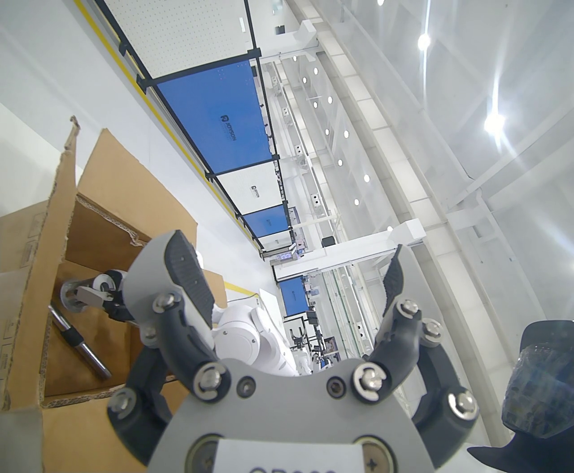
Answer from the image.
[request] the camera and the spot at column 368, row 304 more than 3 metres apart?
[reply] yes
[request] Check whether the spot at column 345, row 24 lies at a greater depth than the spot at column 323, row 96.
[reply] no
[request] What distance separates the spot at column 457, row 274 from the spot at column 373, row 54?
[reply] 6.00 metres
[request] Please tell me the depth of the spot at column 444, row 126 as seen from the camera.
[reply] 4.36 metres
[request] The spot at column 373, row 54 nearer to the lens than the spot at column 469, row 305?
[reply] no
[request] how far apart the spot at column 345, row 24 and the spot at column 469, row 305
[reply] 8.33 metres
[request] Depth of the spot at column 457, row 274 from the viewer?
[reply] 4.70 metres
